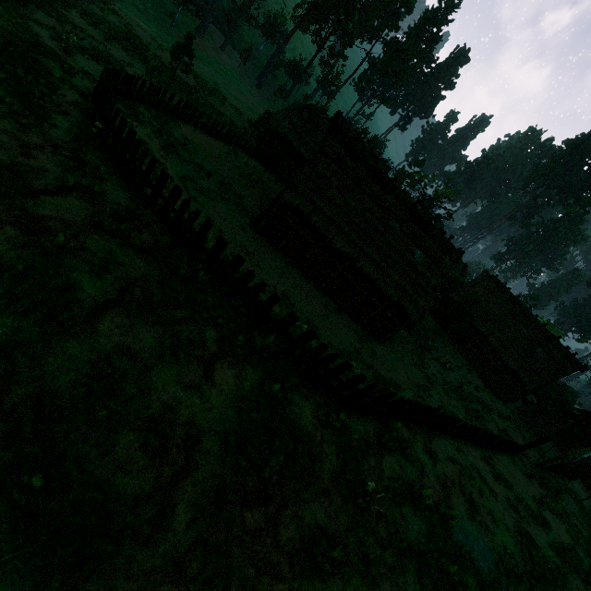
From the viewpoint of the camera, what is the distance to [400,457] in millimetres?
9945

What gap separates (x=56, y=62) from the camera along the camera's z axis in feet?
36.4

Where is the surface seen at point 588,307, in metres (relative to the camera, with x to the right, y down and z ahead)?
(74.10, 3.15, 74.69)

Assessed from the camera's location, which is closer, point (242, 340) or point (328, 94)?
point (242, 340)

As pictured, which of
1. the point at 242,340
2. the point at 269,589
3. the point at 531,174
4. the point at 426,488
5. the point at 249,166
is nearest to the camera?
the point at 269,589

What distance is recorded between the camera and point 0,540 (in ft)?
10.1

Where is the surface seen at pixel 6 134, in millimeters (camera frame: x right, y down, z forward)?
(-6291, -3502, 6422)

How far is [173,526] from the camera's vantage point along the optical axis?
4.07 metres

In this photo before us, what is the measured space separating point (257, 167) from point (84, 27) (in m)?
13.2

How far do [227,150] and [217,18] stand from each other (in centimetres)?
4510

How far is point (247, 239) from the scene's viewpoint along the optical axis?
17609 millimetres

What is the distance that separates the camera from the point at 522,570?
10.4 metres

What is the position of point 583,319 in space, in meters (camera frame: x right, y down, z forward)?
(73.43, 6.25, 75.44)

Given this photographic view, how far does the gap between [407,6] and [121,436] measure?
79.1 meters

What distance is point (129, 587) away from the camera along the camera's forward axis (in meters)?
3.45

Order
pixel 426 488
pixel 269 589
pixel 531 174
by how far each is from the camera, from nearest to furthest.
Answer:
pixel 269 589 < pixel 426 488 < pixel 531 174

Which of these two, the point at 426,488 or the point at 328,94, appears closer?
the point at 426,488

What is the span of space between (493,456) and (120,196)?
22296 mm

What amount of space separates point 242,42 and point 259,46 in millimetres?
5968

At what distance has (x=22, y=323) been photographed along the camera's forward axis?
4121 mm

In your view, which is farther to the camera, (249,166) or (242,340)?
(249,166)

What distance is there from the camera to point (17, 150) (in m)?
6.31

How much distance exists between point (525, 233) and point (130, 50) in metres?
89.1
